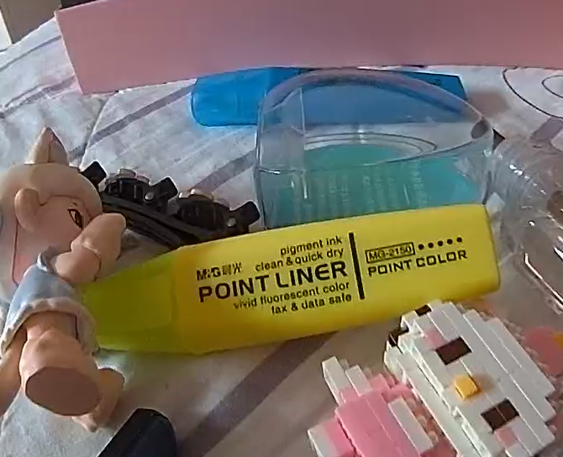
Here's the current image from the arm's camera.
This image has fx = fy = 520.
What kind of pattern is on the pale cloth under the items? The pale cloth has darker stripes running across it, with some curved lines near the upper right.
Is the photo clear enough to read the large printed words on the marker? Yes, the large printed words are sharp enough to read.
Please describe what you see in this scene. Several small items are laid out on a pale cloth, with a yellow marker across the middle. A small figurine is on the left, a white and pink figure made of small bricks is at the lower right, and a clear curved container sits behind the marker. Further back are a blue object and a pink flat-sided object.
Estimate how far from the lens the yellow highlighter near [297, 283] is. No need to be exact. The yellow highlighter near [297, 283] appears at a camera distance of 11 centimeters.
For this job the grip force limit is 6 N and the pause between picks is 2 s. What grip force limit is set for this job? The grip force limit is 6 N.
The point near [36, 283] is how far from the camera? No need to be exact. The image puts the point near [36, 283] at a depth of 11 centimeters.
